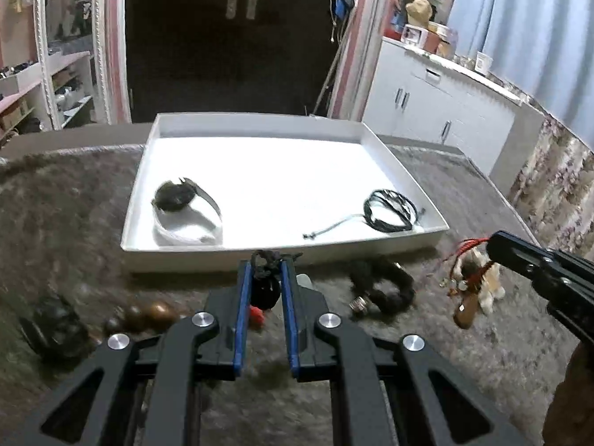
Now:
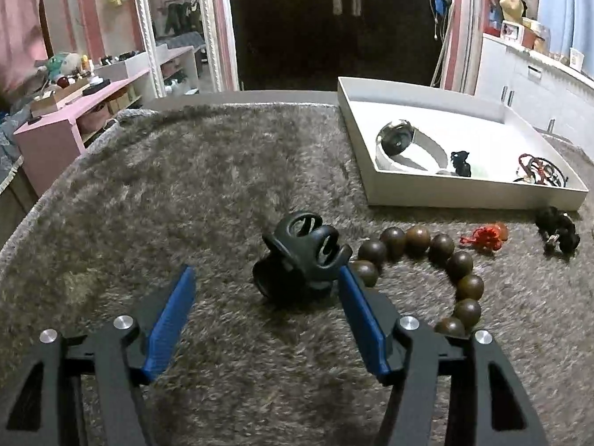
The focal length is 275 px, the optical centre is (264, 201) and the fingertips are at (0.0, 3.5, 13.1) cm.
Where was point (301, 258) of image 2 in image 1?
[45, 334]
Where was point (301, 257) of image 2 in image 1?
[45, 333]
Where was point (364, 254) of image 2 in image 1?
[107, 328]
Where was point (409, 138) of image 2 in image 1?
[190, 195]
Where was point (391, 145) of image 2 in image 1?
[172, 202]
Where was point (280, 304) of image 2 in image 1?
[50, 362]
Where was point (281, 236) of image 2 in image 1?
[36, 313]
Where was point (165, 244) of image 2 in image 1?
out of view
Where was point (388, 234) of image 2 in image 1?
[128, 310]
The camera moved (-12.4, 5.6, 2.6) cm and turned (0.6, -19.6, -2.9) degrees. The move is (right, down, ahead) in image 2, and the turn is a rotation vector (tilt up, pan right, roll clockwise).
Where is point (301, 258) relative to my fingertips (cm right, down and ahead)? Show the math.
In image 1: (45, 334)
Lens distortion: too large to triangulate
Depth by eye ≈ 14.1 cm
Right of the camera = (x − centre x) × depth / focal length = (301 − 264) × 14.1 / 275 = 1.9 cm
Down from the camera = (y − centre y) × depth / focal length = (258 − 201) × 14.1 / 275 = 2.9 cm
From the fingertips = (right, down, depth) − fingertips = (1.9, 2.9, 14.1) − (0.0, 3.5, 13.1) = (1.9, -0.6, 1.0) cm
Between the fingers? maybe
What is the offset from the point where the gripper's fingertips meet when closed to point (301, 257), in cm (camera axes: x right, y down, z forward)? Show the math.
In image 1: (45, 333)
Lens distortion: too large to triangulate
Depth by eye ≈ 14.1 cm
Right of the camera = (x − centre x) × depth / focal length = (301 − 264) × 14.1 / 275 = 1.9 cm
Down from the camera = (y − centre y) × depth / focal length = (257 − 201) × 14.1 / 275 = 2.9 cm
From the fingertips = (right, down, depth) − fingertips = (1.9, 2.9, 14.1) − (0.0, 3.5, 13.1) = (1.9, -0.6, 1.0) cm
Between the fingers? maybe
